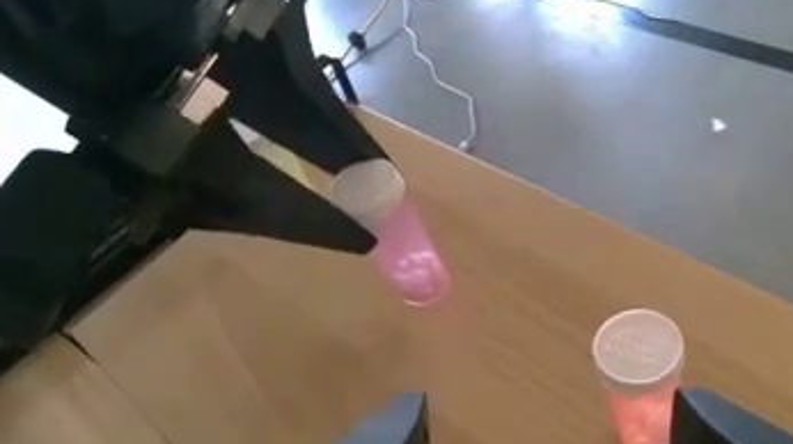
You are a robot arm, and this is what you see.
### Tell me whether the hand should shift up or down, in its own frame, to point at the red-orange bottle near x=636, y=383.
Down.

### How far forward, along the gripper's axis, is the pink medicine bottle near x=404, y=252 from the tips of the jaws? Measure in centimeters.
19.1 cm.

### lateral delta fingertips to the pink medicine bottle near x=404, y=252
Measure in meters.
Left by 0.046 m.

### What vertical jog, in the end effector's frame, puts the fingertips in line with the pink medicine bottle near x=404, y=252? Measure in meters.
Down by 0.035 m.

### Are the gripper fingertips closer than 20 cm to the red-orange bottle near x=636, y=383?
Yes.

